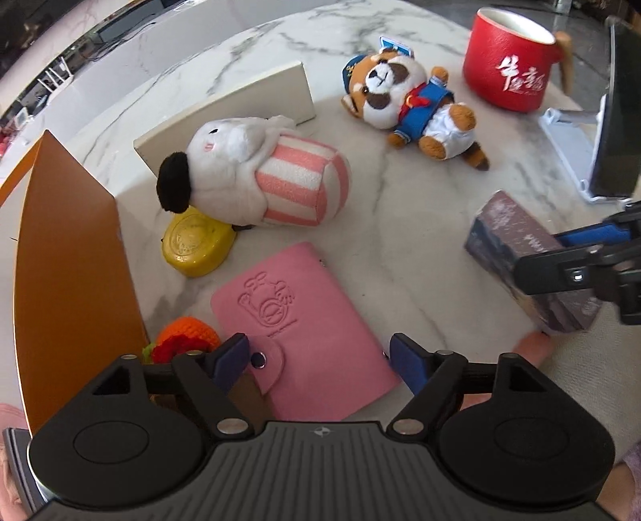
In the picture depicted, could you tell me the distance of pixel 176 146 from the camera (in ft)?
0.678

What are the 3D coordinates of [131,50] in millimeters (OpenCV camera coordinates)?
(-932, -1064, 954)

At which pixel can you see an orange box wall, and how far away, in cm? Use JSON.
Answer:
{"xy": [68, 261], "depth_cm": 13.6}

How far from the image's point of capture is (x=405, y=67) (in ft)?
0.584

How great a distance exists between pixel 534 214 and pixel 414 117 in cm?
11.5

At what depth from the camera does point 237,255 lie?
20.2 centimetres

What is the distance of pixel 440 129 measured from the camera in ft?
0.572

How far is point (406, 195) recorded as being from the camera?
0.201m

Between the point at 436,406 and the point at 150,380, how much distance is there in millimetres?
82

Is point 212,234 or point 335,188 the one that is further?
point 212,234

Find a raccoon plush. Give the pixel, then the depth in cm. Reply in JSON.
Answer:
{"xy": [409, 104], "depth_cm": 18.5}

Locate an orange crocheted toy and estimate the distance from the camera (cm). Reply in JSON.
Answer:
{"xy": [186, 337], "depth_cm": 13.9}

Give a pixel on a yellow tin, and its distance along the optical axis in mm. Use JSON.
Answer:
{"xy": [196, 245], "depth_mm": 187}

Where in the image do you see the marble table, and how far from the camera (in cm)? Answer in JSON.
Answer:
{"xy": [401, 225], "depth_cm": 19.3}

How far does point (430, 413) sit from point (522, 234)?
0.102 m

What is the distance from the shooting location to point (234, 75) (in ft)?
1.007

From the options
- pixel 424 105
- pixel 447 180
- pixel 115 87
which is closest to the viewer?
pixel 424 105

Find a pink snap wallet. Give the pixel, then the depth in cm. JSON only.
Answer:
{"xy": [297, 317], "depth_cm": 15.8}

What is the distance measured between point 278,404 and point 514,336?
0.145 meters

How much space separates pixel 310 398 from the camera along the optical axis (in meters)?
0.141

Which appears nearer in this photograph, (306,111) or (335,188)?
(335,188)

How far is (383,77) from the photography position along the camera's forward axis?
18.2 cm

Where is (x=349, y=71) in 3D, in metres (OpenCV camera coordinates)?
(0.024, -0.165, 0.213)
